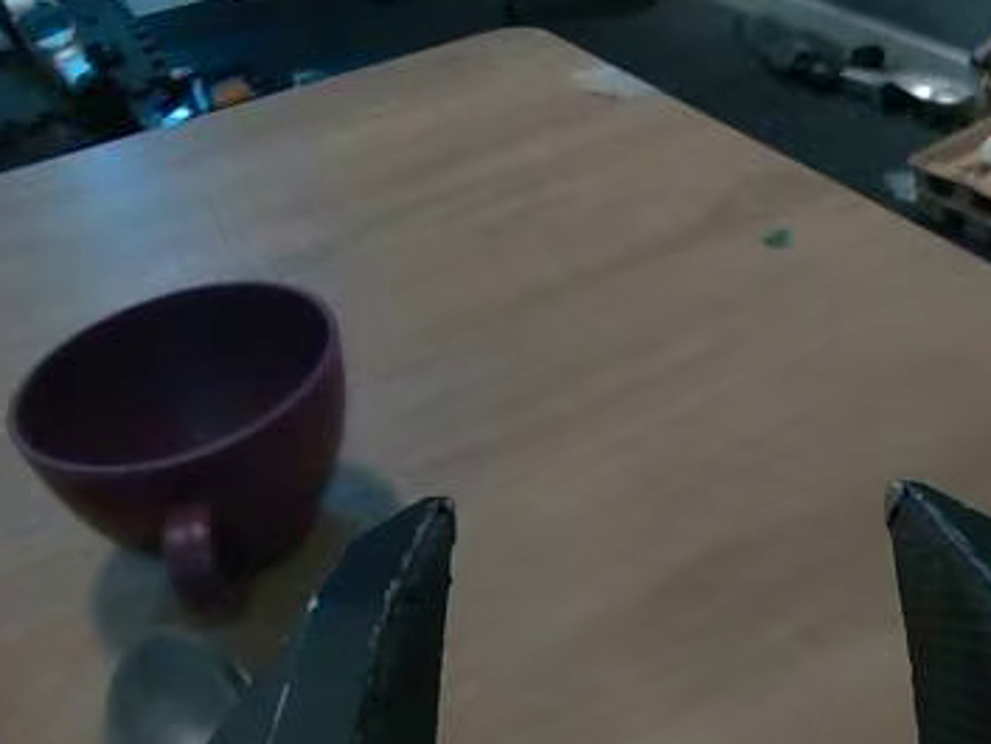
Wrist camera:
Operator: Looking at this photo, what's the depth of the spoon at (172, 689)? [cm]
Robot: 28.4 cm.
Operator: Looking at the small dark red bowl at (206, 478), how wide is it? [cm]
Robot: 9.3 cm.
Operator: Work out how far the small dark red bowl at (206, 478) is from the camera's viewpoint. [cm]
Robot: 29.8 cm.
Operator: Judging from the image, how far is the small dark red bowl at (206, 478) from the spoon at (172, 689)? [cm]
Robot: 5.3 cm.
